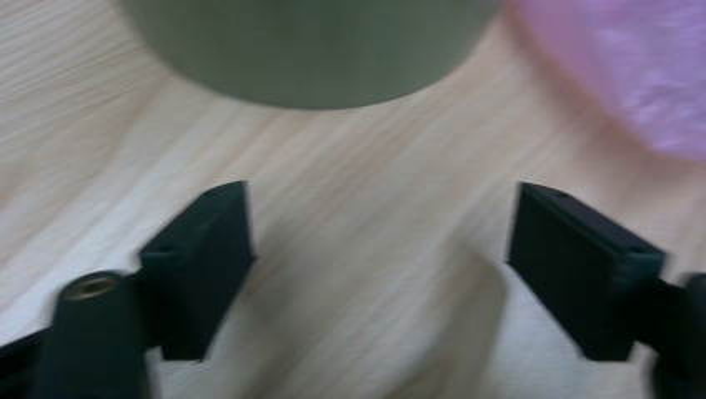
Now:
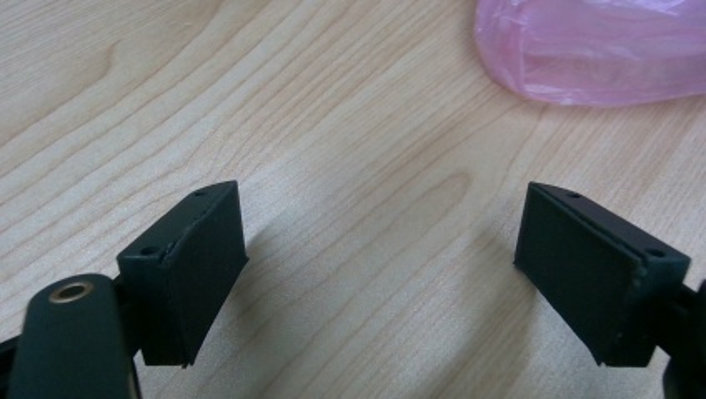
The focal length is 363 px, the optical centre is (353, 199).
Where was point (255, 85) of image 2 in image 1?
hidden
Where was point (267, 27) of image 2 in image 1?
[70, 236]
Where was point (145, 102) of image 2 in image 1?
out of view
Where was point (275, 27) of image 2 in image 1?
[82, 237]
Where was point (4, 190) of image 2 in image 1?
out of view
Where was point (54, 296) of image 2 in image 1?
on the gripper
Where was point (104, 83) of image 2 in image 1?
out of view
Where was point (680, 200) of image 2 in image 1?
out of view
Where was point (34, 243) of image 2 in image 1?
out of view
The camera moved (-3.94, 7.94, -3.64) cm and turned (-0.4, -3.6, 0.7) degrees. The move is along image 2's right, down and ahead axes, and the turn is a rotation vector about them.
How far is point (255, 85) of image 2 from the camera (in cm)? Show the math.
In image 1: hidden, so can't triangulate
Depth ≈ 12.9 cm
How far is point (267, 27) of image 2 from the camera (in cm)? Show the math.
In image 1: (70, 236)
Lens distortion: small
Without the rotation = (70, 236) rotated by (0.4, 3.6, -0.7) degrees = (106, 235)
Disparity in y = 235 - 27 = 208 px
Pixels from centre = 235 - 199 = 36 px
Depth = (focal length × move down - pixels from centre × move ahead) / disparity = (363 × 7.94 - 36 × (-3.64)) / 208 = (2882.22 - (-131.04)) / 208 = 3013.26 / 208 = 14.5 cm
